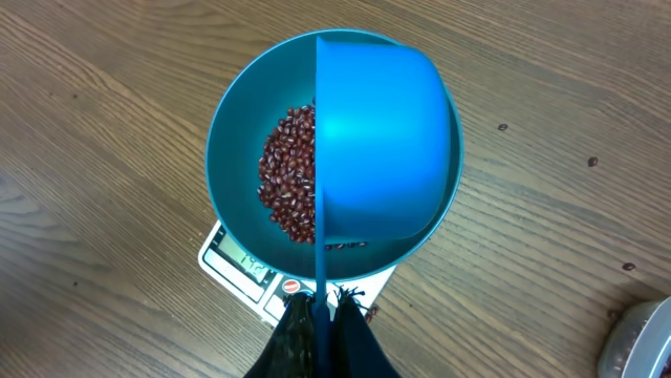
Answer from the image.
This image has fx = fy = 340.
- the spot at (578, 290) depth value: 27.1 cm.
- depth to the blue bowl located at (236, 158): 25.9 cm.
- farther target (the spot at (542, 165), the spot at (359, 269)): The spot at (542, 165).
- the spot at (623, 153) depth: 28.4 cm.
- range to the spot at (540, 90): 30.4 cm.
